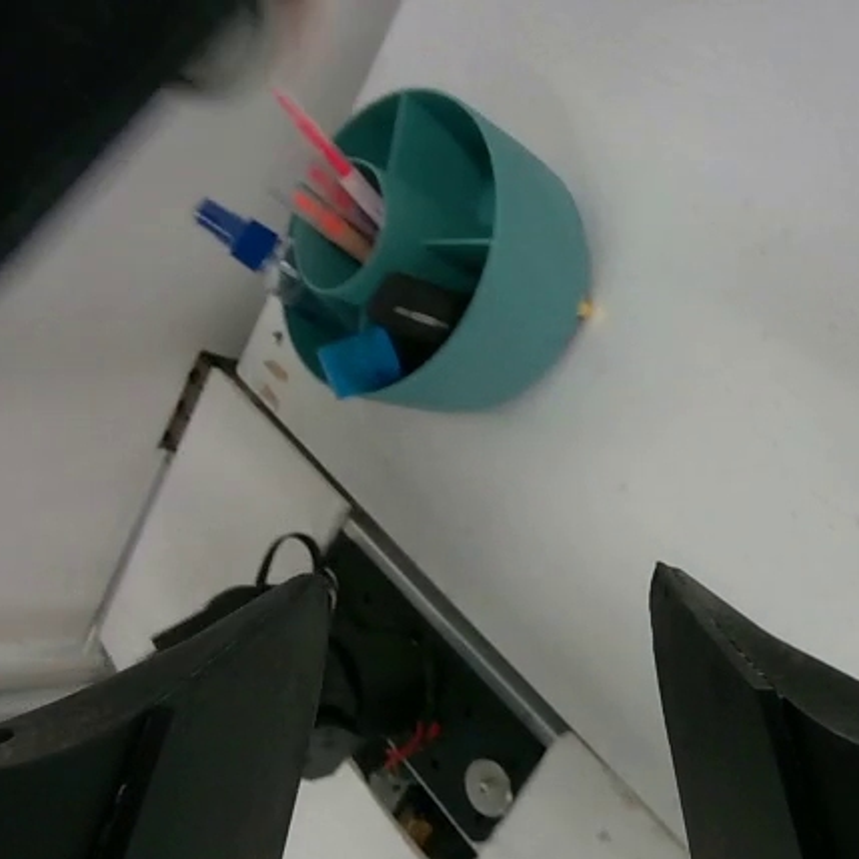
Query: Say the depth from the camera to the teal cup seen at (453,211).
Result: 39.5 centimetres
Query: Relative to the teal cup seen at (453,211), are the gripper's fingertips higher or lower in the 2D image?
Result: lower
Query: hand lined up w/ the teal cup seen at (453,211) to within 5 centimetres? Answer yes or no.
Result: no
